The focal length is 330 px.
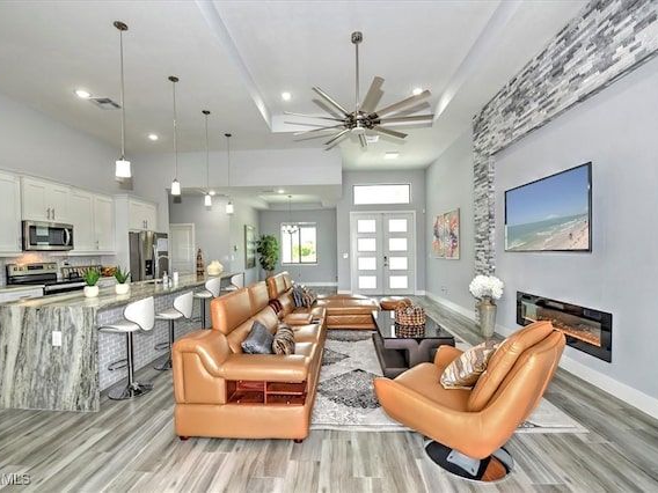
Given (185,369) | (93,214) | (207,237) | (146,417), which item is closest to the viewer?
(185,369)

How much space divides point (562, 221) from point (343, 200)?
6112 mm

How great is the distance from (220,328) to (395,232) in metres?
7.24

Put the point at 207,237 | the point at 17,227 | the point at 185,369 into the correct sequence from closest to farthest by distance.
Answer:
the point at 185,369 → the point at 17,227 → the point at 207,237

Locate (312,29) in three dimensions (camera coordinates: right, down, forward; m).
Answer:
(-0.18, -2.33, 3.53)

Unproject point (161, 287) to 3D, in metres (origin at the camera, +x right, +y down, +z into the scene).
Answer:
(-2.09, 0.51, 4.06)

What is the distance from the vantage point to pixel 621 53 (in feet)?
9.12

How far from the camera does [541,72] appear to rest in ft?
12.3

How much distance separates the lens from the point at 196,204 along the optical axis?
8.37 meters

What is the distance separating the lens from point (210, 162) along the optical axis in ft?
22.6

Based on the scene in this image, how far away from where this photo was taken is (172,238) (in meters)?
8.38

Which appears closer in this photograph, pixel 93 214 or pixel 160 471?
pixel 160 471

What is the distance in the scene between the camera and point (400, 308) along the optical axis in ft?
13.6

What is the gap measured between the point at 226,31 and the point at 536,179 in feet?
12.9

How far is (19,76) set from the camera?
12.9ft

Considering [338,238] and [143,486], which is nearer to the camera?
[143,486]

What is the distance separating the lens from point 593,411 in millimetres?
2802

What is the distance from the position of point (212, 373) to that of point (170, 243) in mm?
6853

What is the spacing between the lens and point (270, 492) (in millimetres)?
1875

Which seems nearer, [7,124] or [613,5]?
[613,5]

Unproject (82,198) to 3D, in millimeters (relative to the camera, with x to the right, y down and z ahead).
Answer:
(-4096, -799, 5365)

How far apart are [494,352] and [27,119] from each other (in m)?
6.59

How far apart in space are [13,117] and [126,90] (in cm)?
183
